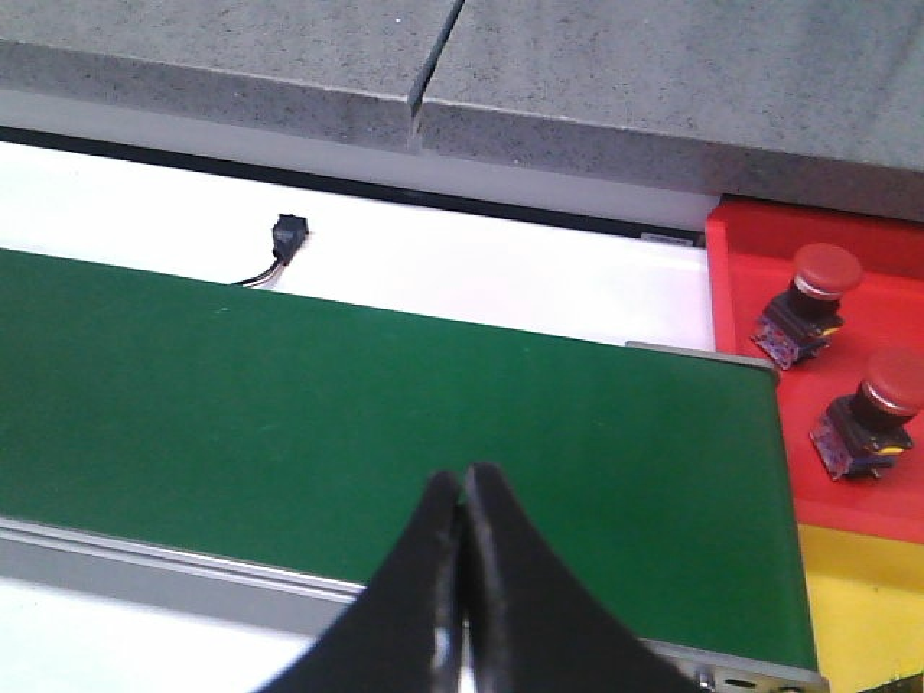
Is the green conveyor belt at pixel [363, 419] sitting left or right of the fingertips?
My answer: left.

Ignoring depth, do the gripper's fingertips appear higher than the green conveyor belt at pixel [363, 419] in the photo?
No.

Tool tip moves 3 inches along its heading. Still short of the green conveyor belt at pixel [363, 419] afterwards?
Yes

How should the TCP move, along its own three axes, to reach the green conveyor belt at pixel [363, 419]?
The gripper should go 1.9 inches left, 3.3 inches down and 7.8 inches forward.

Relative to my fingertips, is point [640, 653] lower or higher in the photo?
Point [640, 653] is lower in the photo.

